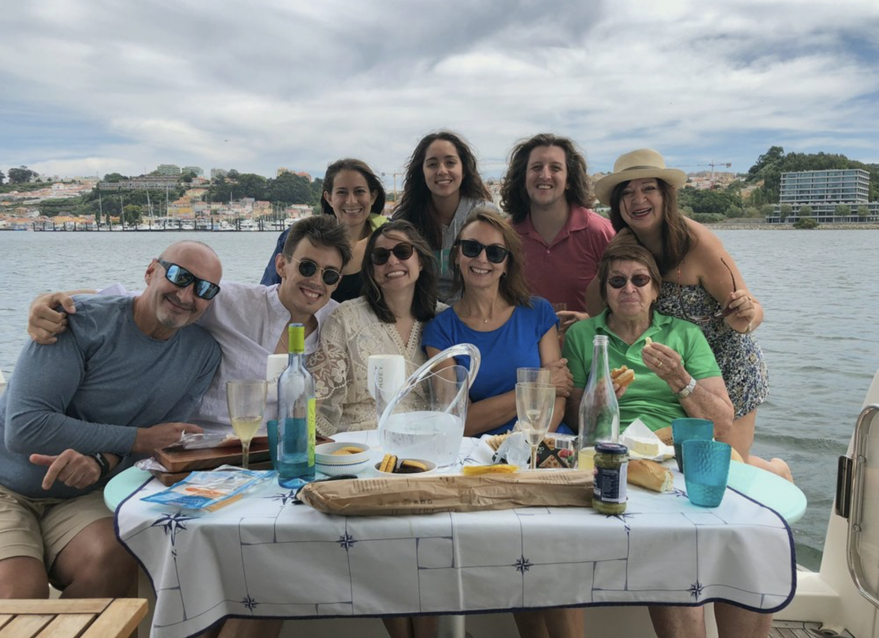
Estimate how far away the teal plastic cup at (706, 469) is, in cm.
136.3
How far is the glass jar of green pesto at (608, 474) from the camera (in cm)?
130.5
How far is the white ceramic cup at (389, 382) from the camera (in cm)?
182.9
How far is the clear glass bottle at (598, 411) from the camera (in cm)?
167.4
